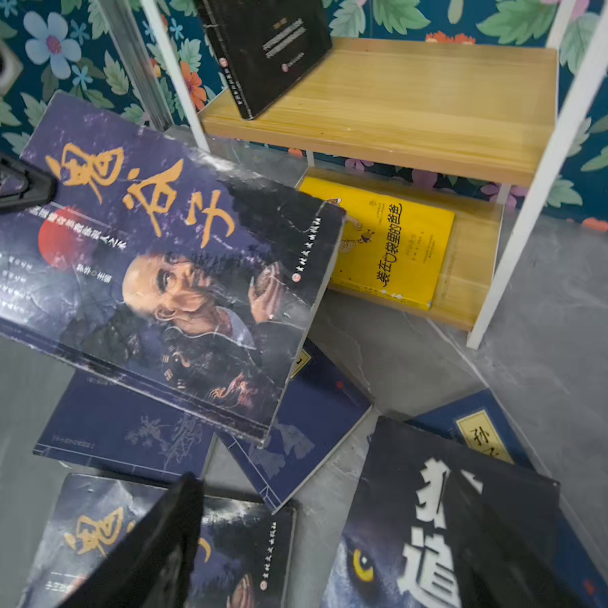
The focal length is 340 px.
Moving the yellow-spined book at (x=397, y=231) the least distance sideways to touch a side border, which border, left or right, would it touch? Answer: right
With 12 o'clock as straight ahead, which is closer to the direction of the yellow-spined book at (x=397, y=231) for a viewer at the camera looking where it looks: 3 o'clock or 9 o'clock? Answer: 3 o'clock
